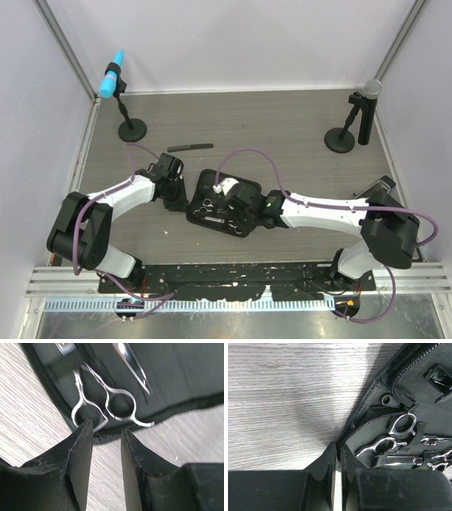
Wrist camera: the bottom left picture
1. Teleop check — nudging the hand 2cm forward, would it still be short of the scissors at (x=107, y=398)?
yes
